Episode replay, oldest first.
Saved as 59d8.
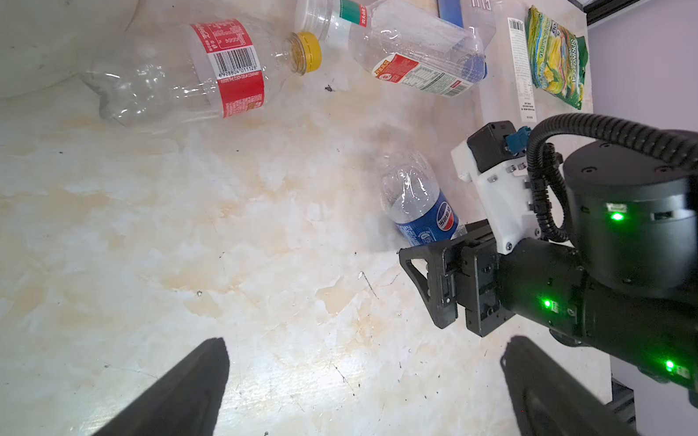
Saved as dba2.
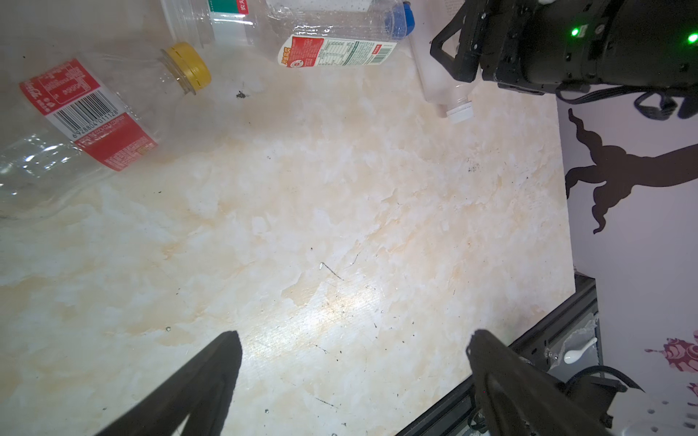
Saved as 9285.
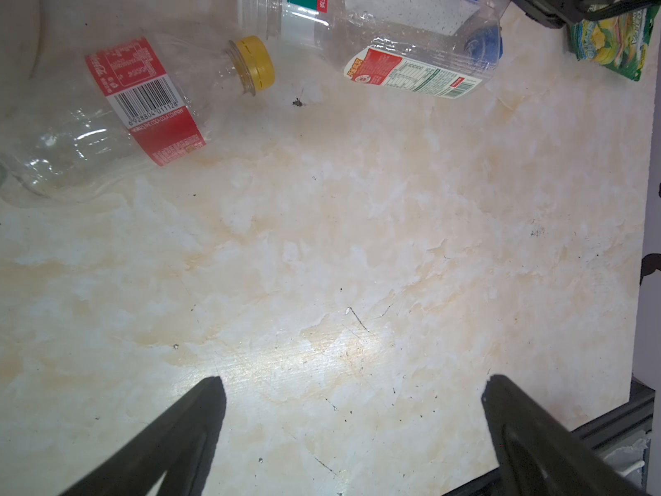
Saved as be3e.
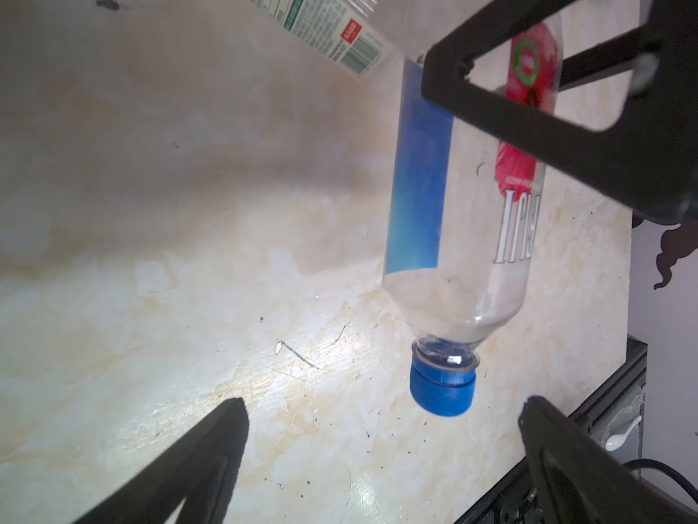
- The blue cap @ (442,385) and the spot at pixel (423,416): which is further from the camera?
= spot at pixel (423,416)
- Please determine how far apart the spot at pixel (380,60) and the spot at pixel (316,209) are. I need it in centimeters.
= 9
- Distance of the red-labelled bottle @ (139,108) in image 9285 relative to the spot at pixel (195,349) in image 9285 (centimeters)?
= 17
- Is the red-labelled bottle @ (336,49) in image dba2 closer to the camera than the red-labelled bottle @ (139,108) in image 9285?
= no
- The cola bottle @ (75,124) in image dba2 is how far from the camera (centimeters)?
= 14
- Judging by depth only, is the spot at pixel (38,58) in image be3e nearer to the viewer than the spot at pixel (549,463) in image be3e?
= no
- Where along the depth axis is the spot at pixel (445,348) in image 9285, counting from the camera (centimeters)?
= 31
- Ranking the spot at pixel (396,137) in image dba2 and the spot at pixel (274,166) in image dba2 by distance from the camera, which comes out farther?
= spot at pixel (396,137) in image dba2
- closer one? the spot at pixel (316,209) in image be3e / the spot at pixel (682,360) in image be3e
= spot at pixel (316,209) in image be3e
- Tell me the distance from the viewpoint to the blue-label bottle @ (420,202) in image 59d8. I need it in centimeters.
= 28
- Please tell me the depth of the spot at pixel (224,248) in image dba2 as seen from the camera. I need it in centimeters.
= 23
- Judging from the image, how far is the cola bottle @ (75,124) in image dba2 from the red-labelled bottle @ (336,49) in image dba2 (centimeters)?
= 20
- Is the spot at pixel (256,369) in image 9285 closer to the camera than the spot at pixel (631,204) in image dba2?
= yes
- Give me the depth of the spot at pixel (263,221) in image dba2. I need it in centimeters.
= 24
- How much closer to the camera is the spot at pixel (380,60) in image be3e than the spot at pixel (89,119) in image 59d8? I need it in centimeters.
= 6
